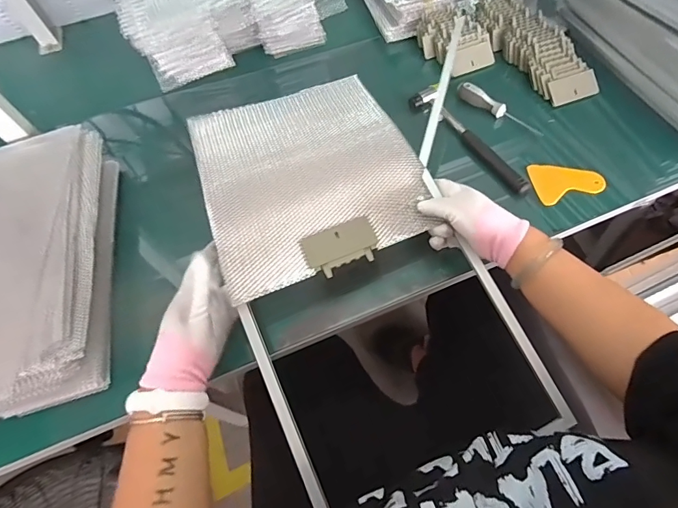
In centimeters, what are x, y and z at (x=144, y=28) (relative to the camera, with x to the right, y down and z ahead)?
(-26.6, -31.6, 61.2)

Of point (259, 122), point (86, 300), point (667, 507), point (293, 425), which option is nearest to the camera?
point (667, 507)

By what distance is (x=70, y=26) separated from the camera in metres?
0.880

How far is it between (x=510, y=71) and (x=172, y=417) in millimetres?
721

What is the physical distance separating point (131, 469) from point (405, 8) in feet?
2.456

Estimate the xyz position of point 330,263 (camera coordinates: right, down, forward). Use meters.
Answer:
(-0.007, 0.008, 0.513)

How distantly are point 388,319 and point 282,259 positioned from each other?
2.325 ft

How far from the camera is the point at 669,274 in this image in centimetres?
78.8

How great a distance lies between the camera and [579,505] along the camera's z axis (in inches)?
10.77

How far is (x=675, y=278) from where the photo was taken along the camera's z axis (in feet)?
2.574

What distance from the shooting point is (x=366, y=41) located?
795mm

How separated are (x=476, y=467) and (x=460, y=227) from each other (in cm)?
25.0

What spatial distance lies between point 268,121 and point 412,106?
0.232 metres

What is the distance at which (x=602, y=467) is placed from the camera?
27.7cm

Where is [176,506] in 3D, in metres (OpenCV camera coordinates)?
(-0.133, 0.209, 0.416)

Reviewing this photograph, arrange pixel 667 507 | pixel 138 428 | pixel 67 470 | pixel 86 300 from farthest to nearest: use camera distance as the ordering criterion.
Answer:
pixel 67 470 → pixel 86 300 → pixel 138 428 → pixel 667 507

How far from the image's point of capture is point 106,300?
0.583 metres

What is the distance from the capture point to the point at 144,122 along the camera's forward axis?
1.056 meters

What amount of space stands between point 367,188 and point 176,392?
0.308m

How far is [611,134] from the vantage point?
695mm

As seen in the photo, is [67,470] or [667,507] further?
[67,470]

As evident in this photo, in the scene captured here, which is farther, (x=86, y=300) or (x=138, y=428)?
(x=86, y=300)

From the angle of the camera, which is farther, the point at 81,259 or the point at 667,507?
the point at 81,259
